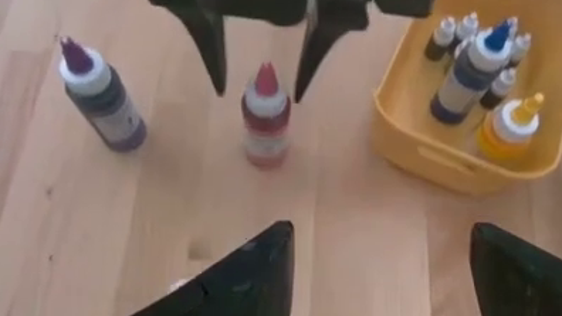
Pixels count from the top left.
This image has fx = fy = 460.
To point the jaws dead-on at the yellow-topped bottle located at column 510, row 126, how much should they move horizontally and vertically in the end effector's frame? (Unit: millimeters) 108 right, 23 down
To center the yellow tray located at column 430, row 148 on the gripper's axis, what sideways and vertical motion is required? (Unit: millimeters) 57 right, 41 down
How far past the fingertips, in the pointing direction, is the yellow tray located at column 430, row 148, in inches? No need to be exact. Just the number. 9
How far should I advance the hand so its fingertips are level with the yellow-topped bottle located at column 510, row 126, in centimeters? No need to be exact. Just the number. 21
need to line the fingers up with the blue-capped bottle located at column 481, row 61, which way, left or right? right
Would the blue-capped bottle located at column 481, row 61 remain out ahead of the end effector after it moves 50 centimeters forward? no
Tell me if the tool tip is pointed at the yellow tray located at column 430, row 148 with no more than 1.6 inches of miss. no
